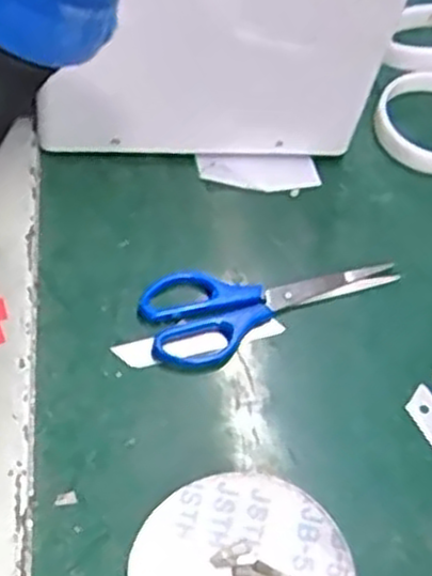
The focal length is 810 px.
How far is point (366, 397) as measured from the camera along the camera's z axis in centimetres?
50.0

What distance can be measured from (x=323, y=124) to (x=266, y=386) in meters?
0.190

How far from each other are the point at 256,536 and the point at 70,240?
223 millimetres

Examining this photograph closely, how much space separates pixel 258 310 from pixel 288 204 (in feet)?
0.314

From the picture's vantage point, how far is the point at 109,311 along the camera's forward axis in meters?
0.508

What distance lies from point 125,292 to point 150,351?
50 mm

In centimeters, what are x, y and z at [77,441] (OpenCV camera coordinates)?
(-8.0, 8.9, 45.7)

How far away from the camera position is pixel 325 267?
54.3cm

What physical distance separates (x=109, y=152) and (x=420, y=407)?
265 mm

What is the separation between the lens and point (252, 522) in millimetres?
434

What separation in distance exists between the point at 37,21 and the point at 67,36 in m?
0.018

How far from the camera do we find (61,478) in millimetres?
439

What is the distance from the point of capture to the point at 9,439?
43.7 cm

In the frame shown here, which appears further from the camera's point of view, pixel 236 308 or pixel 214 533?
pixel 236 308

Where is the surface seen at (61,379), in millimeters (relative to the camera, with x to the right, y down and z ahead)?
(-93, 55, 476)

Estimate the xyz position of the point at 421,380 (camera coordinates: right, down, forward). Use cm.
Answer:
(12.4, 5.8, 50.7)

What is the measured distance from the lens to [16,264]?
1.649ft

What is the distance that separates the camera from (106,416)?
474 mm

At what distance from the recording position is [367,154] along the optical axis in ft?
2.049
